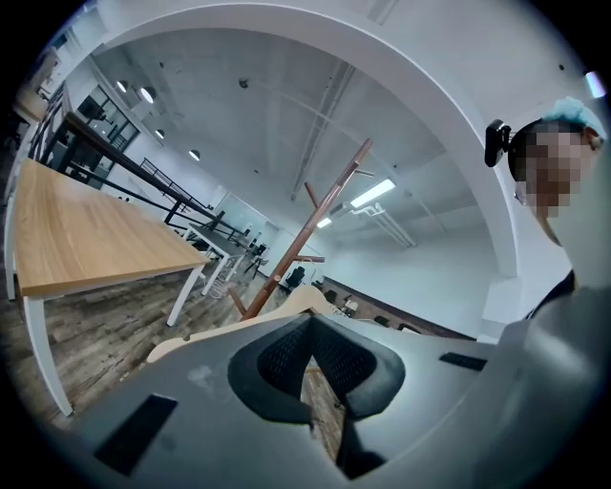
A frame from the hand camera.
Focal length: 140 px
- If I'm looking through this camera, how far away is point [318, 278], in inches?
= 230.3
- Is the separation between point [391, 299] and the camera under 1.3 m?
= No.
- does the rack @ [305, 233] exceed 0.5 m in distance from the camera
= No.
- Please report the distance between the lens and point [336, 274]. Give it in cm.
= 507.9
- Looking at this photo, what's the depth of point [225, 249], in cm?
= 200.1
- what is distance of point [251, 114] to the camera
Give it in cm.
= 263.2
